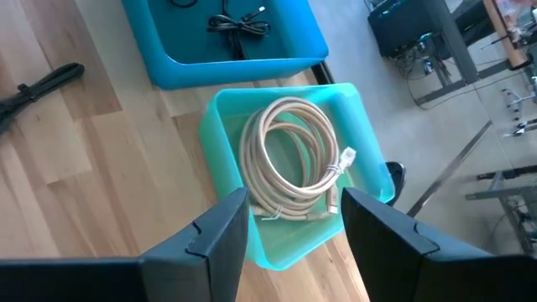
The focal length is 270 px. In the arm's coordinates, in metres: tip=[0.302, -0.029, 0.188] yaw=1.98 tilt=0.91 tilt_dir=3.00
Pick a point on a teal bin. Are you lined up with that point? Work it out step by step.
Teal bin: at (282, 240)
Where the gripper would land, going straight down: (167, 233)
Error right in the image ≈ 0.143 m
Error up in the image ≈ -0.001 m
Image right, in the arm's axes = (cos(yaw), sin(yaw)) = (cos(1.98), sin(1.98)) = (-0.398, 0.917)
Image up, in the arm's axes = (-sin(yaw), cos(yaw)) = (-0.917, -0.398)
Move = error right × image right + error up × image up = 0.143 × (-0.398, 0.917) + (-0.001) × (-0.917, -0.398) = (-0.056, 0.132) m
Goal = tip + move = (0.302, -0.029) + (-0.056, 0.132) = (0.246, 0.103) m
Length of the move = √((-0.056)² + 0.132²) = 0.143 m
Lined up (within 0.02 m)? 0.143 ≥ 0.02, so no
